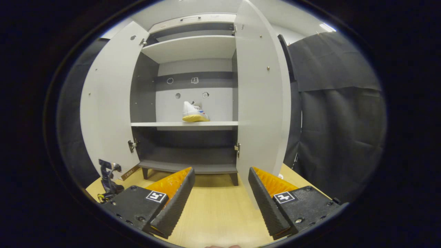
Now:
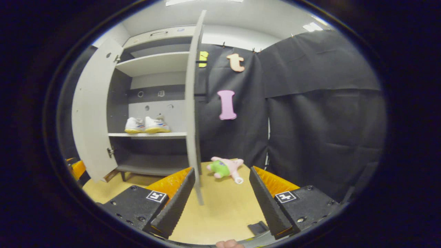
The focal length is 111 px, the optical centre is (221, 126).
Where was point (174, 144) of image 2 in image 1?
[206, 136]
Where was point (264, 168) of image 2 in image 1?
[292, 165]
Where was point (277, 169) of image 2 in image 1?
[305, 166]
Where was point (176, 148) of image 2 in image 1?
[208, 141]
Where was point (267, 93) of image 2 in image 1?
[300, 86]
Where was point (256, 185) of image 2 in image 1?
on the gripper
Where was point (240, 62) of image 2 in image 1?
hidden
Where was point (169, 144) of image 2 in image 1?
[203, 136]
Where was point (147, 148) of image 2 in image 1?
[177, 140]
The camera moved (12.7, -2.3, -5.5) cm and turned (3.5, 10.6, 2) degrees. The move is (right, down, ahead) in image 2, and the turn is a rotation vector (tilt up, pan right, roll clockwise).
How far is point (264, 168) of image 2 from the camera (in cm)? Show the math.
Match in image 1: (292, 165)
Lens distortion: too large to triangulate
Depth ≈ 115.5 cm
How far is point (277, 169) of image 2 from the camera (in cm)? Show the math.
Match in image 1: (305, 166)
Lens distortion: too large to triangulate
Depth ≈ 97.4 cm
